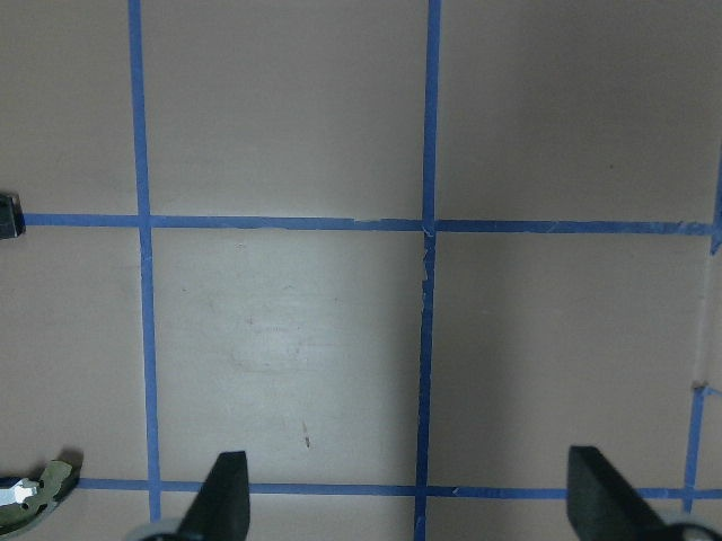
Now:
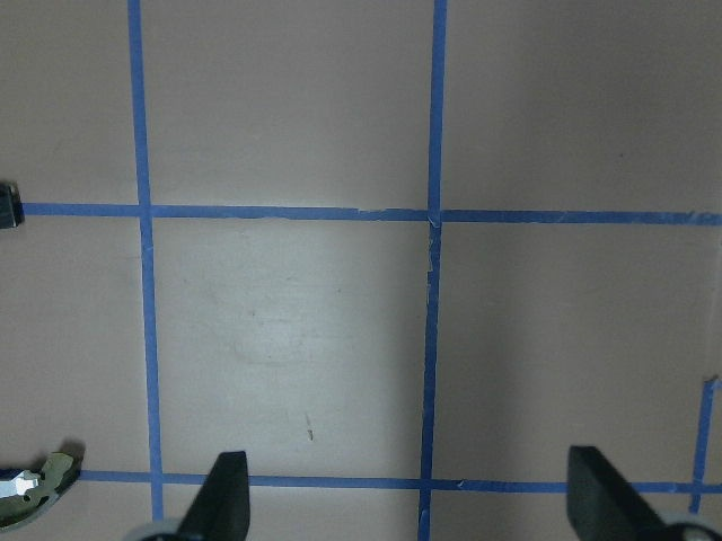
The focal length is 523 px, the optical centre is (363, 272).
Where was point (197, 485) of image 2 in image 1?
[196, 490]
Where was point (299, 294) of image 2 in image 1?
[296, 303]
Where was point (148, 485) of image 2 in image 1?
[146, 492]
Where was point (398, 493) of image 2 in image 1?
[394, 499]
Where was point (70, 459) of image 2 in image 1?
[69, 467]
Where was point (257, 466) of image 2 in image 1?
[255, 473]
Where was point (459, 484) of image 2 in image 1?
[454, 490]
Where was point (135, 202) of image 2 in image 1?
[135, 212]
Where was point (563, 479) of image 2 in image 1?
[559, 483]
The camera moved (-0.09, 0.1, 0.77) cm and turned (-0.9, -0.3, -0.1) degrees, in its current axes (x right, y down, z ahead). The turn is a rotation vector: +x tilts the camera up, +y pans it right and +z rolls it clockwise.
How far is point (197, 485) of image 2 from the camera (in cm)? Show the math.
Same point in image 1: (196, 490)
Lens distortion: small
With the camera's turn undone = (196, 490) rotated by (0.9, 0.3, 0.1) degrees = (200, 480)
Shift in y = 480 - 485 = -5 px, too small to triangulate
Estimated depth ≈ 47.1 cm
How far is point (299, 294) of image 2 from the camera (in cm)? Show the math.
Same point in image 1: (296, 303)
Lens distortion: small
With the camera's turn undone = (296, 303) rotated by (0.9, 0.3, 0.1) degrees = (299, 295)
Shift in y = 295 - 294 = 1 px, too small to triangulate
Estimated depth ≈ 44.3 cm
